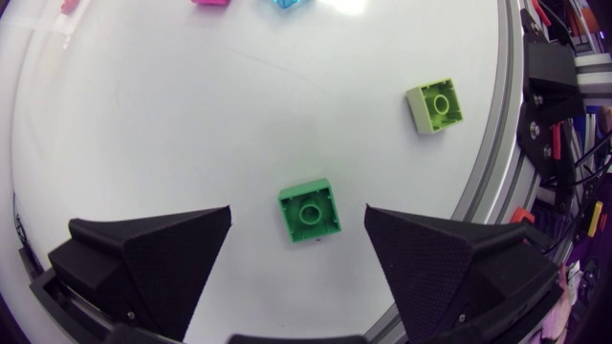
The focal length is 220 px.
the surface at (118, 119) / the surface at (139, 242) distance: 166 mm
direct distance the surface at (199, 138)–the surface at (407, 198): 159 mm
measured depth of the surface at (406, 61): 134 mm
